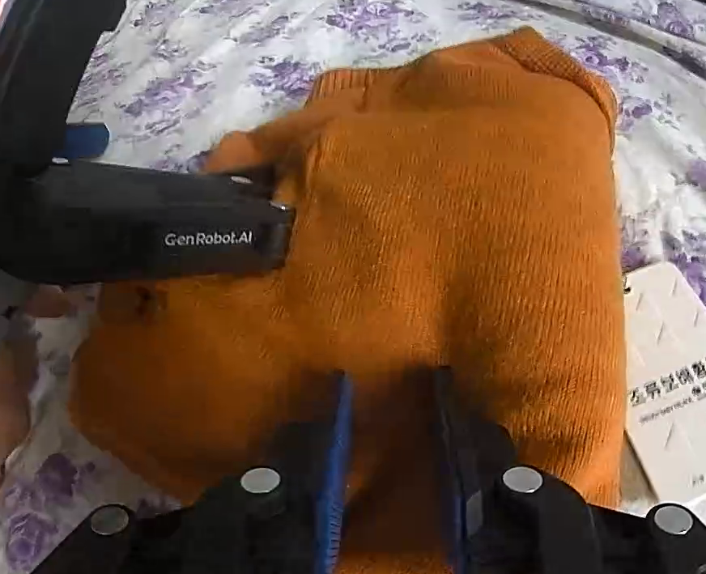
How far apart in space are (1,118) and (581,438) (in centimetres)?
14.2

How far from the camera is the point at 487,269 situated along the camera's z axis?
4.75 inches

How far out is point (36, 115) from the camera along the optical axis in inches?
3.59

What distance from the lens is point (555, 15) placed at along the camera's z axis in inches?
11.52

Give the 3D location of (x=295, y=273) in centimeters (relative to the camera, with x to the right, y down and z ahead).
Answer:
(-1.6, -0.4, 14.4)

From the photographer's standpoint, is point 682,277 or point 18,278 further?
point 682,277

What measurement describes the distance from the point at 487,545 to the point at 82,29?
0.133m

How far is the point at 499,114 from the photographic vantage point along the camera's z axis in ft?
0.468

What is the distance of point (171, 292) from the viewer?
14.4cm

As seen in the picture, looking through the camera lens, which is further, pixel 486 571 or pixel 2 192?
pixel 2 192

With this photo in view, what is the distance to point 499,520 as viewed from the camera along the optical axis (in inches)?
2.90

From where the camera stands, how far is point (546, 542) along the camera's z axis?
0.205ft

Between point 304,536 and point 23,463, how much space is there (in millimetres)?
129

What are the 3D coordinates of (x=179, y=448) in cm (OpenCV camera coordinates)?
(-4.8, 4.4, 12.6)

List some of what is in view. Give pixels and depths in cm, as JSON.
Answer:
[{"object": "white tag", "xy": [697, 399], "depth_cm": 11.8}, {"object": "orange knit garment", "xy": [430, 229], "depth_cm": 13.2}]

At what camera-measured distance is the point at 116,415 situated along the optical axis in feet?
0.436

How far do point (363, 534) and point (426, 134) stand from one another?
0.115 meters

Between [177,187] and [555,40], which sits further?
[555,40]
